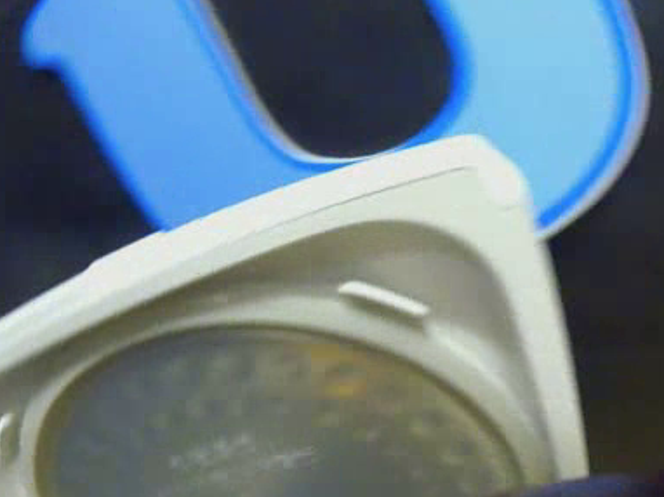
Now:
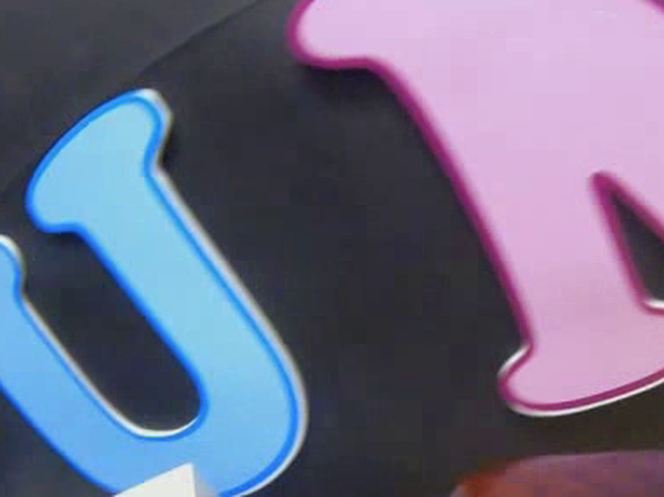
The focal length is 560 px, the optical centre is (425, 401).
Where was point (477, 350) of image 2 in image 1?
out of view
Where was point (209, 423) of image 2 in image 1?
[458, 123]
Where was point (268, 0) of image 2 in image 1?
out of view
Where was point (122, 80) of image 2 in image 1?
out of view
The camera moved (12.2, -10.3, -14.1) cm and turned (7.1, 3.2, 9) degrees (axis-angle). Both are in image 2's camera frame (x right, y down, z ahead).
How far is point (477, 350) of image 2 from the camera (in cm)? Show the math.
Same point in image 1: out of view, so can't triangulate
Estimated depth ~ 29.2 cm
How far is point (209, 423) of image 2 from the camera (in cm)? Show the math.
Same point in image 1: (458, 123)
Lens distortion: too large to triangulate
Estimated depth ~ 33.8 cm
